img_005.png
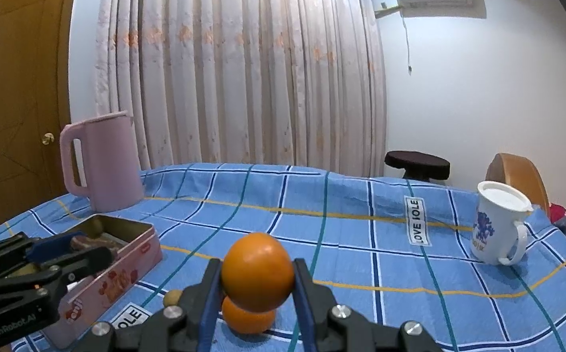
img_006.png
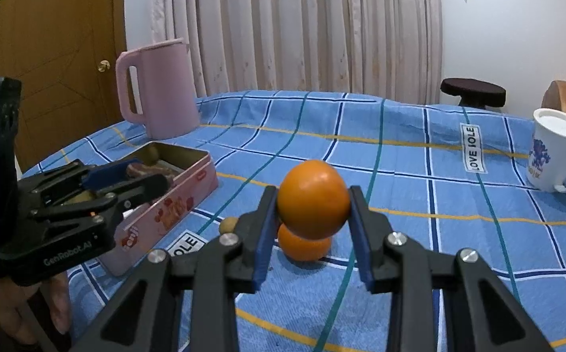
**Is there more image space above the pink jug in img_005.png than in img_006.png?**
Yes.

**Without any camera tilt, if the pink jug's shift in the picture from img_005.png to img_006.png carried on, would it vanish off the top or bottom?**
Top.

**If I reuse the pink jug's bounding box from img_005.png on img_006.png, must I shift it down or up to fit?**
Up.

